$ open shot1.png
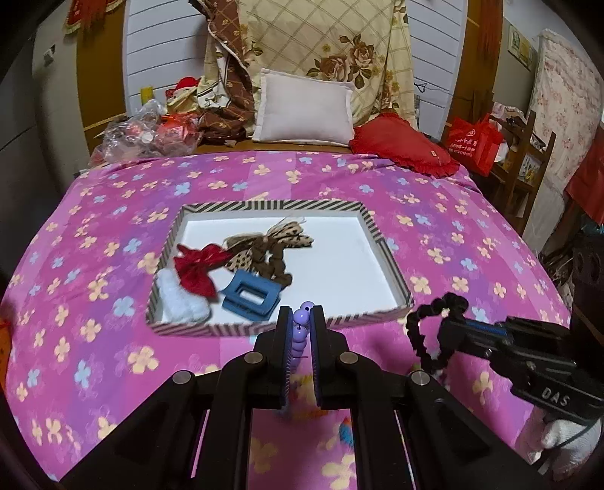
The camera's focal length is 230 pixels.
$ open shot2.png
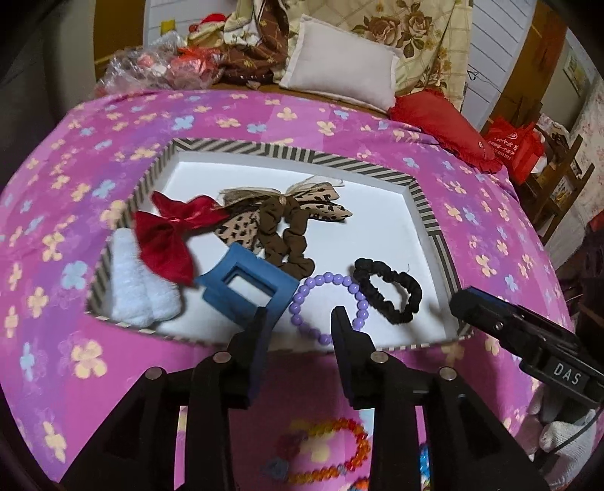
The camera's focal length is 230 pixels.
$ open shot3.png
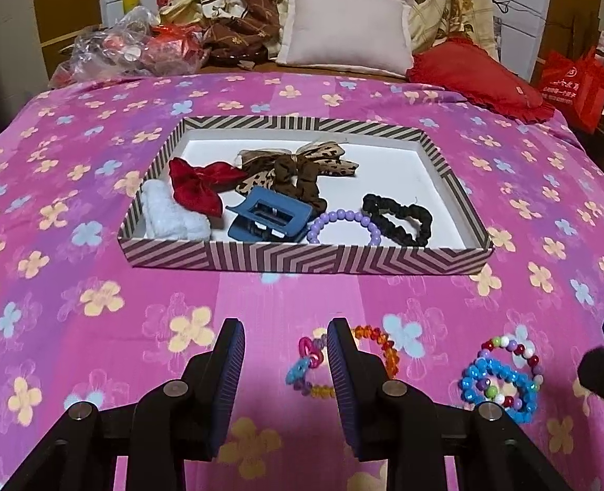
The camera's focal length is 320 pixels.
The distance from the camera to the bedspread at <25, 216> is 11.7 inches.
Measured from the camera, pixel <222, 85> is 23.1 inches away.
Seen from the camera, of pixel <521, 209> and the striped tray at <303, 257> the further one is pixel <521, 209>.
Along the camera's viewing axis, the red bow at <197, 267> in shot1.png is 11.0 inches out.
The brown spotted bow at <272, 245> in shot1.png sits 13.1 inches from the camera.
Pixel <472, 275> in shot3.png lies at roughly 11.0 inches from the camera.
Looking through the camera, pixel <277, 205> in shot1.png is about 15.7 inches away.
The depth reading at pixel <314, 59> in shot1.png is 29.4 inches.
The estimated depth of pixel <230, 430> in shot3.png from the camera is 7.0 inches.
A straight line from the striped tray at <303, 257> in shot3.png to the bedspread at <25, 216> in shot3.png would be 14.1 inches long.
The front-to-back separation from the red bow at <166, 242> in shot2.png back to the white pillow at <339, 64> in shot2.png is 16.7 inches.
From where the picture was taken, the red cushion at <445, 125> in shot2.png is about 21.1 inches away.
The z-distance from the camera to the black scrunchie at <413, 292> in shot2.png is 7.7 inches.
